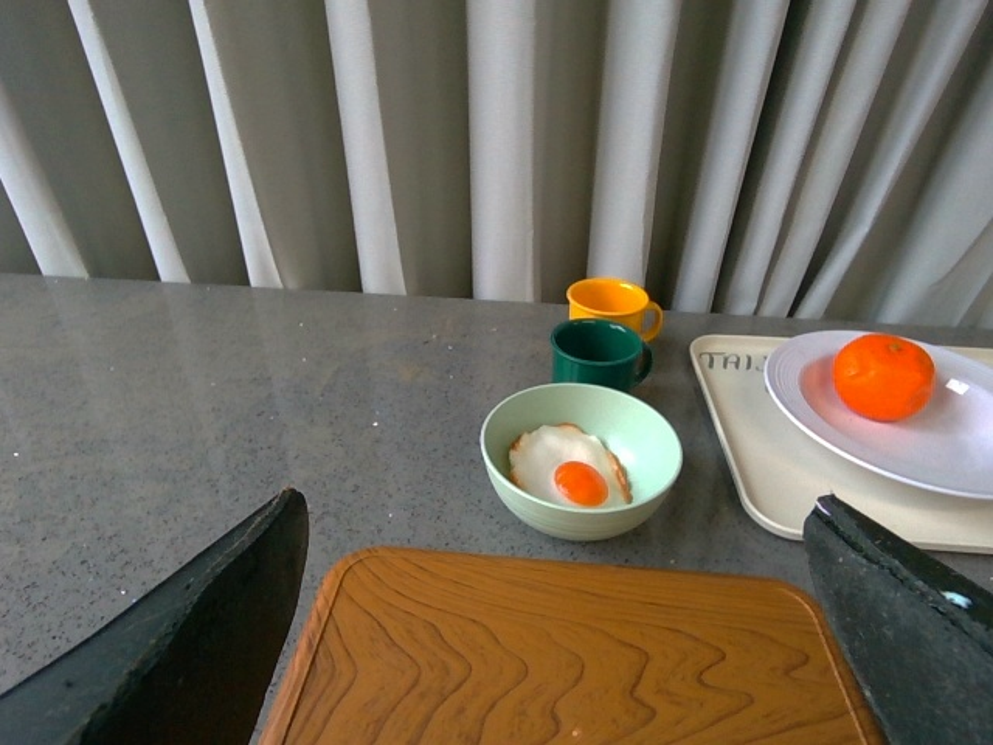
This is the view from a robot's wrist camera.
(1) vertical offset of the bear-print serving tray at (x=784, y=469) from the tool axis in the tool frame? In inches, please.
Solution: 8.9in down.
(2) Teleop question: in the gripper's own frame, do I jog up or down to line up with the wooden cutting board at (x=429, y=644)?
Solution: Down.
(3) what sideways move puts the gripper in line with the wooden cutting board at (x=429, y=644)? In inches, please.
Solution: 1.7in to the left.
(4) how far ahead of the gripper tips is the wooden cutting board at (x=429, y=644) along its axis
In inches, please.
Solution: Around 5.4in.
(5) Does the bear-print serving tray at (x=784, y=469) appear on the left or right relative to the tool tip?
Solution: Right.
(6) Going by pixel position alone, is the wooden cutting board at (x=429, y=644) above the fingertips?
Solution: No.
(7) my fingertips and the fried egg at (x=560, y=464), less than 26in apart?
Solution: Yes.
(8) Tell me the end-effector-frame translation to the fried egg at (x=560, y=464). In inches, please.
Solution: 1.5in to the right, 7.8in down, 10.6in forward.
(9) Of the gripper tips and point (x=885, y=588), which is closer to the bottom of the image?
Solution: Point (x=885, y=588).
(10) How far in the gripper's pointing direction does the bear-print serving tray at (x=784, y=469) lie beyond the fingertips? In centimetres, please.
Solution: Around 29.8cm.
